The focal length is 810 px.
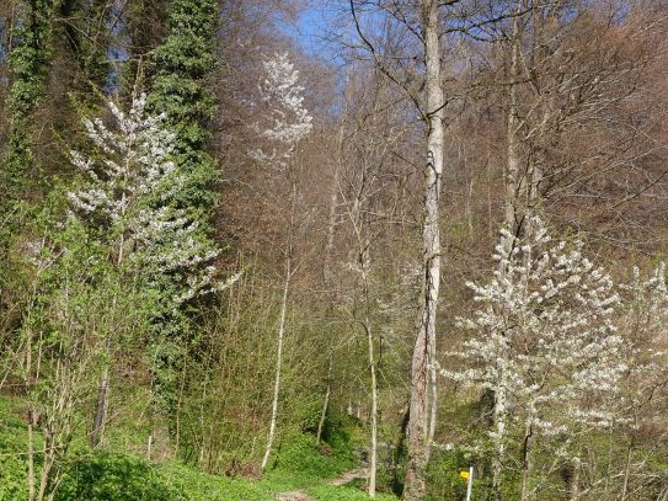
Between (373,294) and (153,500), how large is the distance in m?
12.7

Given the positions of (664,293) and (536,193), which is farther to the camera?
(536,193)

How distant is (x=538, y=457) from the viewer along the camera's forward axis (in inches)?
551

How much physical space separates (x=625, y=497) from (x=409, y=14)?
32.7 ft

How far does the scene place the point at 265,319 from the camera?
1666cm

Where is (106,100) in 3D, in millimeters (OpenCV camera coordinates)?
(-4000, -2639, 15424)

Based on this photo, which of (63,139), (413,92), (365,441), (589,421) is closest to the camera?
(589,421)

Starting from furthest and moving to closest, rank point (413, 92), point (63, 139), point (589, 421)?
point (63, 139), point (413, 92), point (589, 421)

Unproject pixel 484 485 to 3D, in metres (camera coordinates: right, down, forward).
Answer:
(2.85, 4.46, 14.96)

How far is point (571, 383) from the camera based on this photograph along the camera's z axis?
13.2 metres

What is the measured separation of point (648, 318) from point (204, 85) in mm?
10657

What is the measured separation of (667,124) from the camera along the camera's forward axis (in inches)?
673

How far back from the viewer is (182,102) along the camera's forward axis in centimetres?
1783

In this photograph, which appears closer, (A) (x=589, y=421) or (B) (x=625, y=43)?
(A) (x=589, y=421)

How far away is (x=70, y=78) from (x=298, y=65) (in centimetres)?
1083

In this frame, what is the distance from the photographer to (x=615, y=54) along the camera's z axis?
53.8 feet

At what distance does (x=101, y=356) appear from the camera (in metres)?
8.03

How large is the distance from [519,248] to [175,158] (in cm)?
736

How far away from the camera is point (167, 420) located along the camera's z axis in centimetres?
1507

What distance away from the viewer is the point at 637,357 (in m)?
13.8

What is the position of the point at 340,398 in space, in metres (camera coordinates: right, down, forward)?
(0.18, 3.98, 21.81)

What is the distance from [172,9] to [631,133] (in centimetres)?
1021
